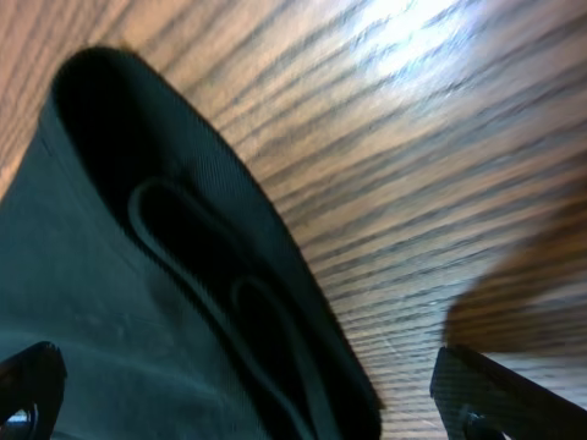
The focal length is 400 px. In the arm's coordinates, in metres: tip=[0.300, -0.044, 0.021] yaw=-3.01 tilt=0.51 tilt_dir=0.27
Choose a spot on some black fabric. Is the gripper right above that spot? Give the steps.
Black fabric: pixel (204, 289)
Where the gripper would land: (296, 296)
Gap right in the picture ≈ -0.026 m
Gap up in the picture ≈ -0.002 m
Picture right, in the arm's axes = (cos(yaw), sin(yaw)) = (cos(-3.01), sin(-3.01)) = (-0.991, -0.131)
Picture up, in the arm's axes = (-sin(yaw), cos(yaw)) = (0.131, -0.991)
Move = gap right × picture right + gap up × picture up = -0.026 × (-0.991, -0.131) + (-0.002) × (0.131, -0.991) = (0.026, 0.005) m
Target = tip + move = (0.300, -0.044) + (0.026, 0.005) = (0.326, -0.039) m
Length of the move = √(0.026² + 0.005²) = 0.026 m
Lined up (within 0.02 m)? 0.026 ≥ 0.02, so no
